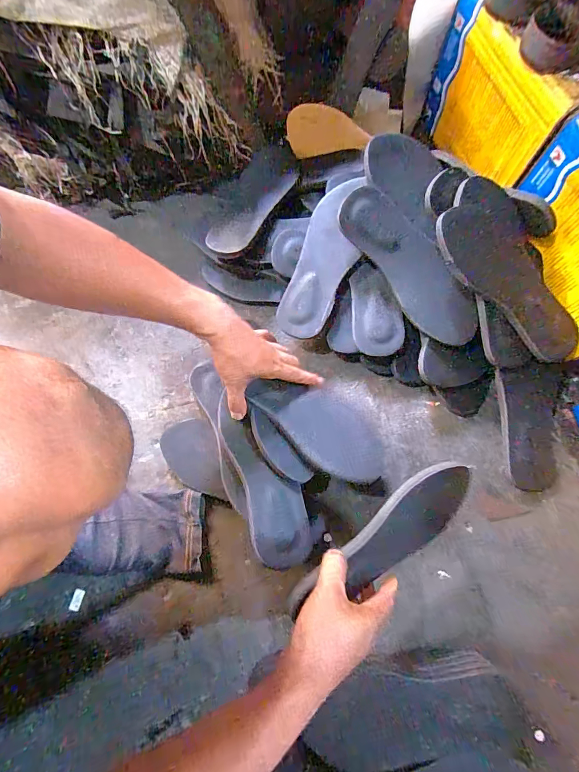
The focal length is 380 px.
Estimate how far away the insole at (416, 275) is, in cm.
53.6
